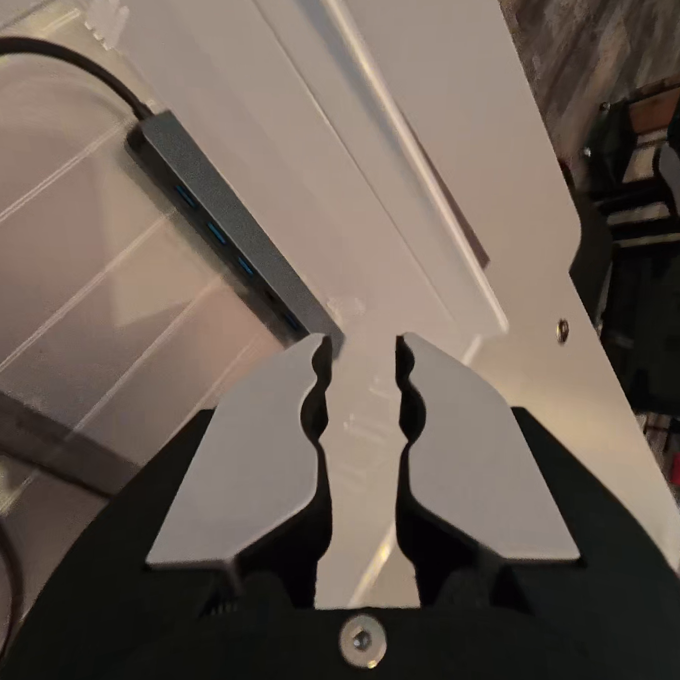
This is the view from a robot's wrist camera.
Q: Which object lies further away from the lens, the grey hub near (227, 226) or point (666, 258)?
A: point (666, 258)
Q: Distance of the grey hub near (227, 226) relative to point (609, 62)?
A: approx. 273.3 cm
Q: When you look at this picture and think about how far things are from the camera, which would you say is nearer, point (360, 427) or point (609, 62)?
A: point (360, 427)
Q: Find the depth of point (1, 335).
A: approx. 16.1 cm
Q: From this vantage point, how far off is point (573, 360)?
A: approx. 52.7 cm
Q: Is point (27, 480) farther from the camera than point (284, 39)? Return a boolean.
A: true
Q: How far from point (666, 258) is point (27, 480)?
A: approx. 137.1 cm
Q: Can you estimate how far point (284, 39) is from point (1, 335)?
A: approx. 14.6 cm
